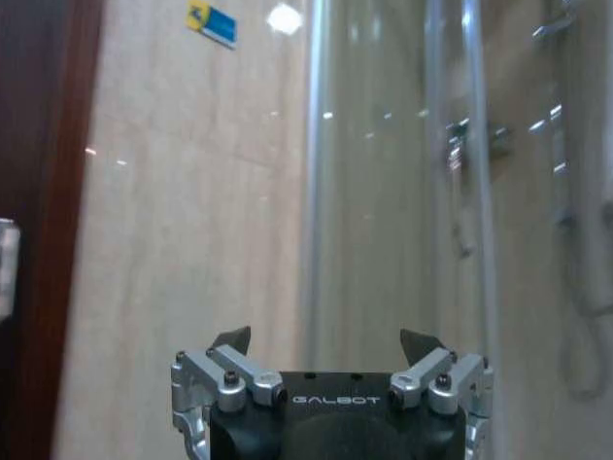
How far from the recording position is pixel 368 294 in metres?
0.695

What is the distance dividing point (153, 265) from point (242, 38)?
469 millimetres

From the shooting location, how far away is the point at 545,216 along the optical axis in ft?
3.585

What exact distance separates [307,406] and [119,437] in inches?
24.16

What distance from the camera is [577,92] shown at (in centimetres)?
106.1

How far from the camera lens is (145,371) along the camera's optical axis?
1.990ft

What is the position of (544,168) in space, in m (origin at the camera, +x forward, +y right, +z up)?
(1.112, 0.845, 0.163)

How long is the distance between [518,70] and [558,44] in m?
0.135

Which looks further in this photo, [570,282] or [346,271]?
[570,282]

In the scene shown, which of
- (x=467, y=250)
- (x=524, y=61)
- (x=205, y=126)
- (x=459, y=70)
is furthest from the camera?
(x=524, y=61)

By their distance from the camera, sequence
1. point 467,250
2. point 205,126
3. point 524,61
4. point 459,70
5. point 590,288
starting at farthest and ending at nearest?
1. point 524,61
2. point 590,288
3. point 205,126
4. point 459,70
5. point 467,250

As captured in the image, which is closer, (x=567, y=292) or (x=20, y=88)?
(x=20, y=88)

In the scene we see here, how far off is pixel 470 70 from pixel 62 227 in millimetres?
751

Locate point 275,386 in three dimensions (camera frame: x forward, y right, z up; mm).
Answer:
(122, -12, -45)

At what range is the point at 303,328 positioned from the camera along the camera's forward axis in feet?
2.594

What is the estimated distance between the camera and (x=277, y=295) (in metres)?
0.786

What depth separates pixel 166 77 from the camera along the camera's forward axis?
2.230 ft

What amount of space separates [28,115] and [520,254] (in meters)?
1.445

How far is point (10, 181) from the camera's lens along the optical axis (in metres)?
0.587

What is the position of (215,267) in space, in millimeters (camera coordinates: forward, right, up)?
(703, -204, -63)

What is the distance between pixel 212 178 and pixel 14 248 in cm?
36.4

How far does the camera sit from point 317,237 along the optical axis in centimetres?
82.2

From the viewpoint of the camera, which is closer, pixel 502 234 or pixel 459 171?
pixel 459 171
